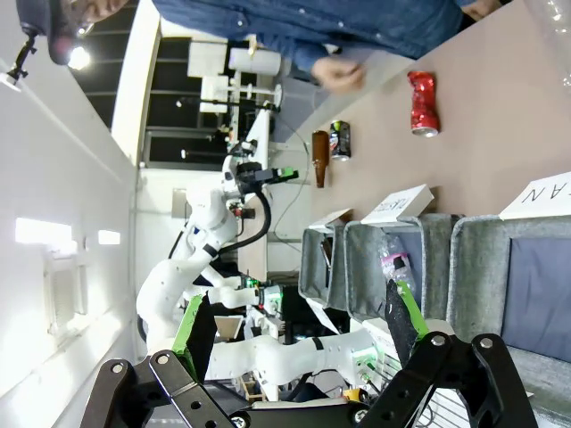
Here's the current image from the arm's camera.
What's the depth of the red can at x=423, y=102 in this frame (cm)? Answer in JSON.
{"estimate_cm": 54.9}
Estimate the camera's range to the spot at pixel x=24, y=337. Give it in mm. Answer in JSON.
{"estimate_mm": 1623}
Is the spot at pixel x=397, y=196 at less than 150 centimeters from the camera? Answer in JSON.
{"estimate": true}
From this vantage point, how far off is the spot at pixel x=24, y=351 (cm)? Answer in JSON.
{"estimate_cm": 157.5}
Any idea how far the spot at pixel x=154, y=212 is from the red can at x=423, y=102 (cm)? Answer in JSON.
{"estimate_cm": 573.7}
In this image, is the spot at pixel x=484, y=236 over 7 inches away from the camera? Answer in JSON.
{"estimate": true}
